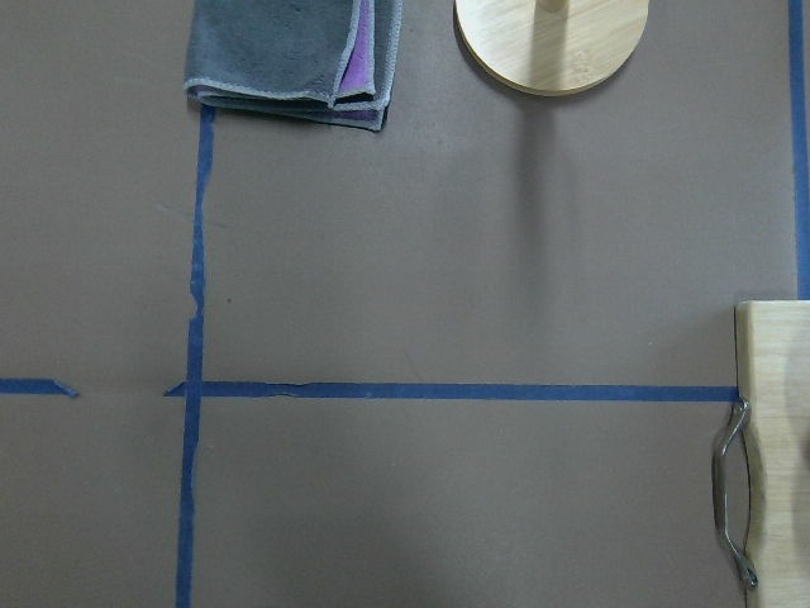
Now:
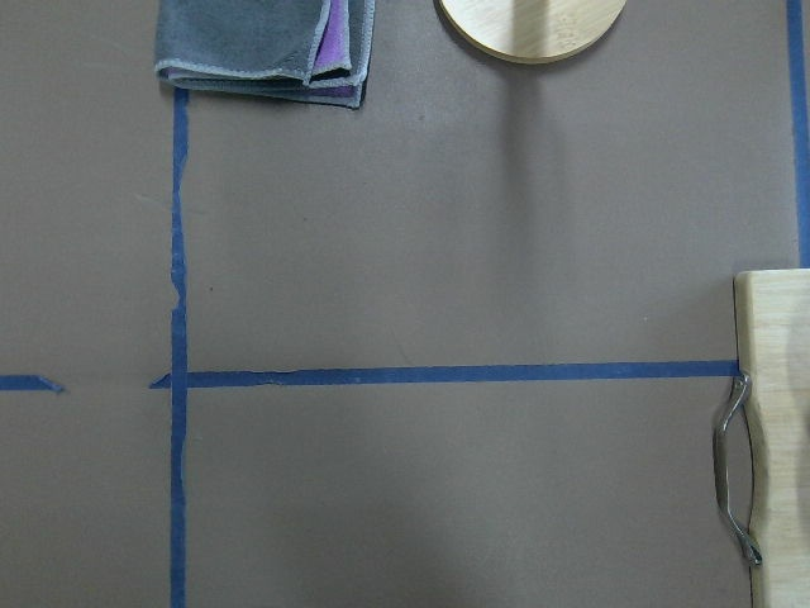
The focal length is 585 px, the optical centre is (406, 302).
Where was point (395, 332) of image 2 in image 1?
[407, 349]
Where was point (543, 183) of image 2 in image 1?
[555, 209]
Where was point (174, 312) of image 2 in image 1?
[191, 322]
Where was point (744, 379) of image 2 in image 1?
[744, 405]
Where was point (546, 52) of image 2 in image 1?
[561, 85]
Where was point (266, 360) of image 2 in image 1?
[280, 372]
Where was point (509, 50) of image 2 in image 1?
[526, 82]
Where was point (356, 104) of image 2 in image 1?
[377, 127]
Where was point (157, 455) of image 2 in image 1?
[169, 462]
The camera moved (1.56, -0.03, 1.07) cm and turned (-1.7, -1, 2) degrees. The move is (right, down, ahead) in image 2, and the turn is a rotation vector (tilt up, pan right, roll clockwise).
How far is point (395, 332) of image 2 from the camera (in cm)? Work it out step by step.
In image 1: (407, 349)
Lens distortion: small
Without the rotation = (407, 349) rotated by (1.7, 1, -2) degrees = (419, 331)
Parallax in x = 419 − 395 = 24 px
Pixels from centre = 419 − 406 = 13 px
Depth = (focal length × move right − pixels from centre × move ahead) ÷ parallax = (585 × 1.56 − 13 × 1.07) ÷ 24 = (912.6 − 13.91) ÷ 24 = 898.69 ÷ 24 = 37.4 cm
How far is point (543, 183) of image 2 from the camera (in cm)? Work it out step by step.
In image 1: (555, 209)
Lens distortion: small
Without the rotation = (555, 209) rotated by (1.7, 1, -2) degrees = (563, 185)
Parallax in x = 563 − 543 = 20 px
Pixels from centre = 563 − 406 = 157 px
Depth = (focal length × move right − pixels from centre × move ahead) ÷ parallax = (585 × 1.56 − 157 × 1.07) ÷ 20 = (912.6 − 167.99) ÷ 20 = 744.61 ÷ 20 = 37.2 cm
